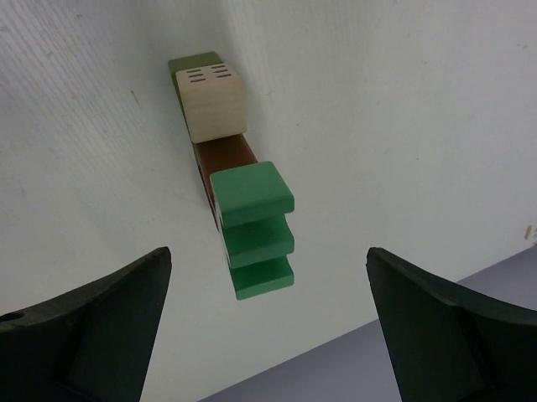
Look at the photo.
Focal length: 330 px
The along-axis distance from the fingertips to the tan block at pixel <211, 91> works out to 0.06 m.
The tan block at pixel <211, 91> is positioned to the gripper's left.
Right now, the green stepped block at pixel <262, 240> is 0.01 m from the gripper tips.
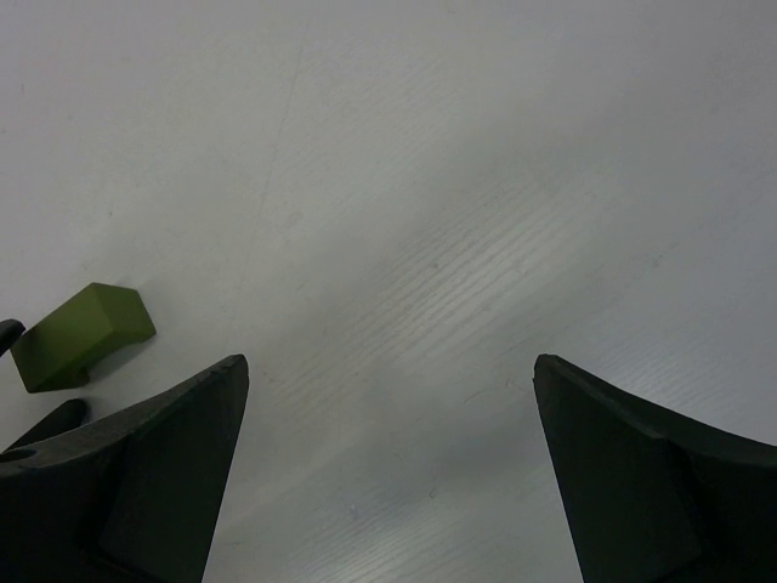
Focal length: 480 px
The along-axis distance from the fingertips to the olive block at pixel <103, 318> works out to 0.06 m.
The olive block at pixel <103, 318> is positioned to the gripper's left.
